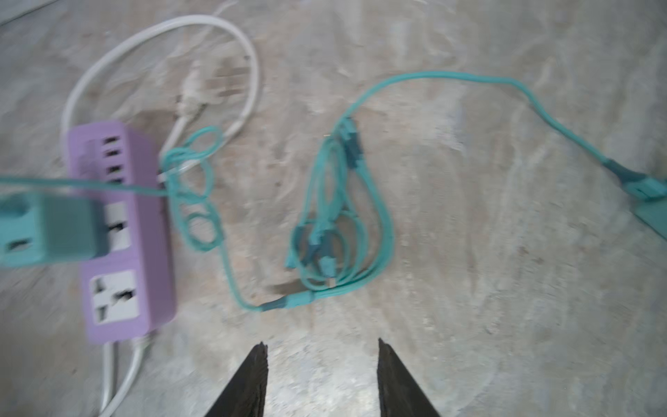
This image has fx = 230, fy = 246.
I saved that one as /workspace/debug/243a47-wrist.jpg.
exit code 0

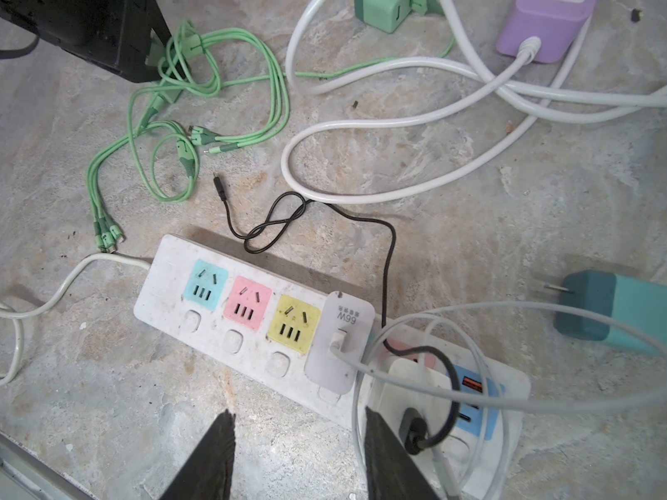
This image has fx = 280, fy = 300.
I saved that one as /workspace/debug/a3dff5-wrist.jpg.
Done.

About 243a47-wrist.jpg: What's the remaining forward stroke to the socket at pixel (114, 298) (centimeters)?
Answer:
Approx. 7.6cm.
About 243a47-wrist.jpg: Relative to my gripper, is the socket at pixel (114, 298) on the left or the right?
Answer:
Pretty sure it's left.
